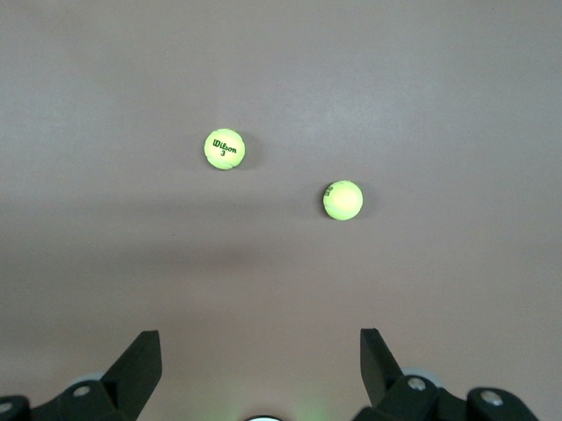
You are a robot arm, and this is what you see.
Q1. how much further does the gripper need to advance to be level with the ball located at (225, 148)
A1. 16.1 in

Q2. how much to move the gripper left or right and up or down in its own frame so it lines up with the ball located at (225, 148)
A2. 3.1 in to the left / 4.6 in up

